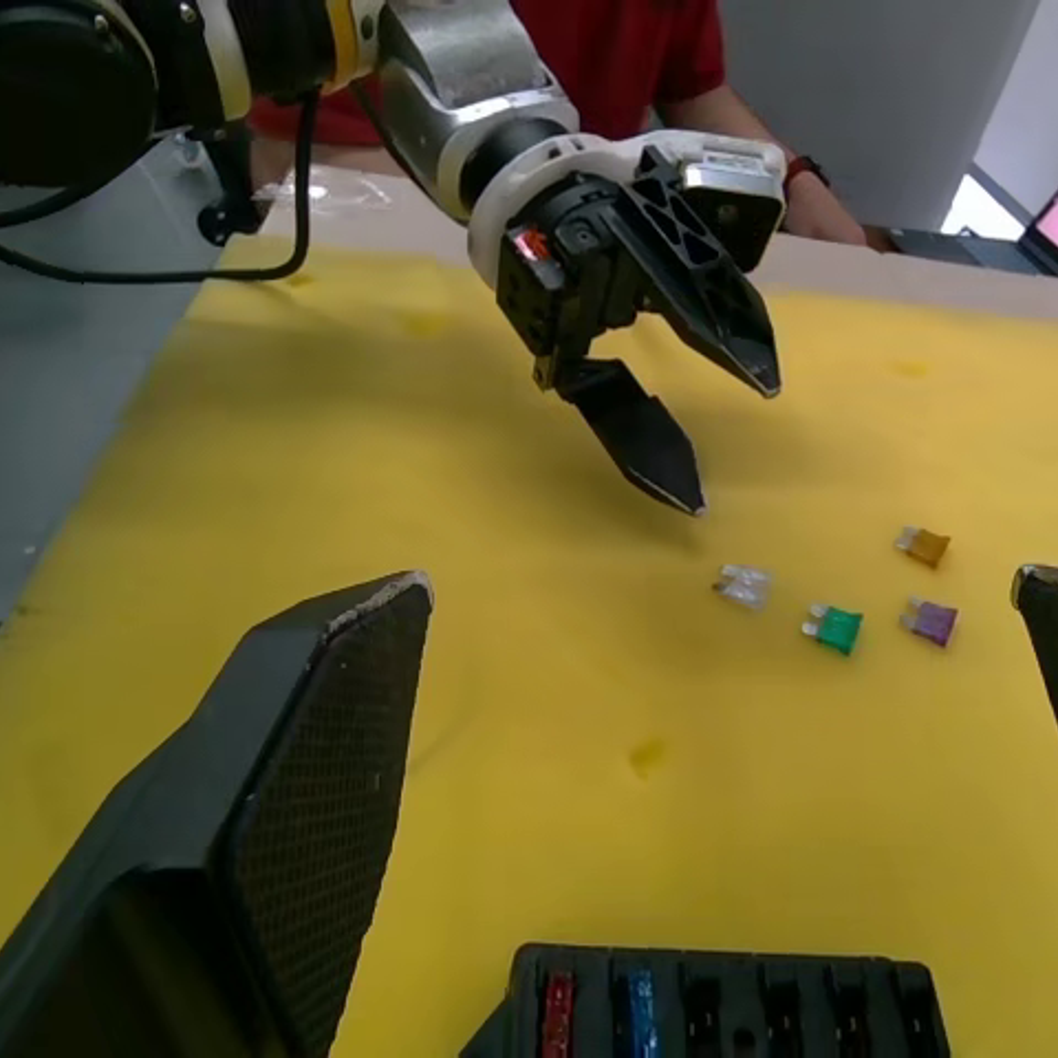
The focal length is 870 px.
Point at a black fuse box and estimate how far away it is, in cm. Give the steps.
Pixel: (576, 1001)
Edges: (503, 1001), (937, 1001)
Size in the image = 937 - 503 = 434 px
Physical size: about 9.1 cm
Distance from the camera = focal length * physical size / size in the image = 870 * 9.1 / 434 = 18.2 cm
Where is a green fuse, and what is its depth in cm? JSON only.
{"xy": [832, 627], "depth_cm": 29.1}
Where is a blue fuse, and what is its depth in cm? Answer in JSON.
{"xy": [640, 981], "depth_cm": 17.7}
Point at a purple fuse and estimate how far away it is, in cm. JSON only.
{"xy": [924, 618], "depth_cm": 30.3}
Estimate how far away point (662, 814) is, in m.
0.232
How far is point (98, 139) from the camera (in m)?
0.257
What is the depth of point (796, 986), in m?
0.180
